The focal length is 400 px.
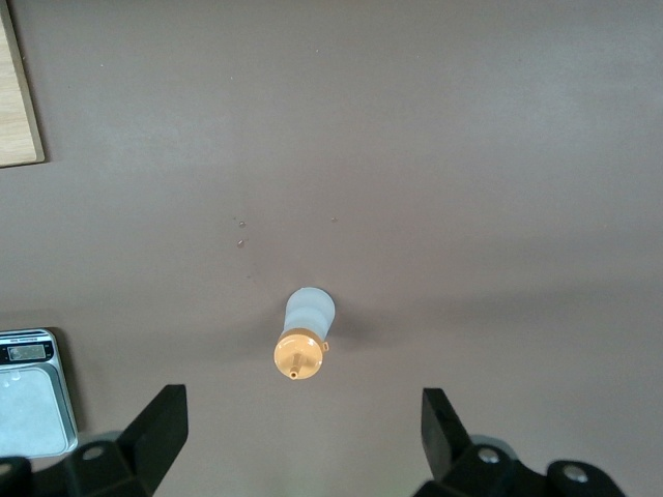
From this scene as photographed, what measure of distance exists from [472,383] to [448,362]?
2.03 inches

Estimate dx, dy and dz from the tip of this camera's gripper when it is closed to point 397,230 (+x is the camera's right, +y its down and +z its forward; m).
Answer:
(0.099, -0.087, 0.398)

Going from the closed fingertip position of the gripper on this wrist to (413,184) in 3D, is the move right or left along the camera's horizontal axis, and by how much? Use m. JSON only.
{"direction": "right", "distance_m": 0.120}

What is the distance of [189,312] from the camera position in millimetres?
594

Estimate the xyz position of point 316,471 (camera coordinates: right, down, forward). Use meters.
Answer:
(-0.028, 0.357, 0.641)

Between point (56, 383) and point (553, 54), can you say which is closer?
point (553, 54)

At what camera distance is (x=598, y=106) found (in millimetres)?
523

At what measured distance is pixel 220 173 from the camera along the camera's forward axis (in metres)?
0.55

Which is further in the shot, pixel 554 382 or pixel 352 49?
pixel 554 382

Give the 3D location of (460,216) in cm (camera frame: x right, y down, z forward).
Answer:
(17.5, -4.6, 55.6)

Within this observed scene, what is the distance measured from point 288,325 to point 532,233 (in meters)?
0.36

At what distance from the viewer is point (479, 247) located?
1.849 ft

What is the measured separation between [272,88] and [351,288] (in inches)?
11.59

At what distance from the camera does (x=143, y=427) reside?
0.392 feet

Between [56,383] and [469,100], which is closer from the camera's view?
[469,100]

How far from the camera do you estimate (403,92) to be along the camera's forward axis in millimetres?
527

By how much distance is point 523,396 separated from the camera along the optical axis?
1.984 ft

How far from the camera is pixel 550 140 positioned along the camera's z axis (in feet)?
1.75

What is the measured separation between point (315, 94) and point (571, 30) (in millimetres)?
337

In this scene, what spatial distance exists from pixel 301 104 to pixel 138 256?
0.32 m

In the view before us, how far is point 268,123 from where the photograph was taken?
539 millimetres

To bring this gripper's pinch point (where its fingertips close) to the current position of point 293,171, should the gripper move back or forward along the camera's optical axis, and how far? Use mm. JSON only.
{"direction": "forward", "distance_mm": 387}

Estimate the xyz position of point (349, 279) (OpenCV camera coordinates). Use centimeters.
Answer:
(2.2, 4.1, 57.7)

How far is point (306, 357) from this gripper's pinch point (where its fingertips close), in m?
0.27
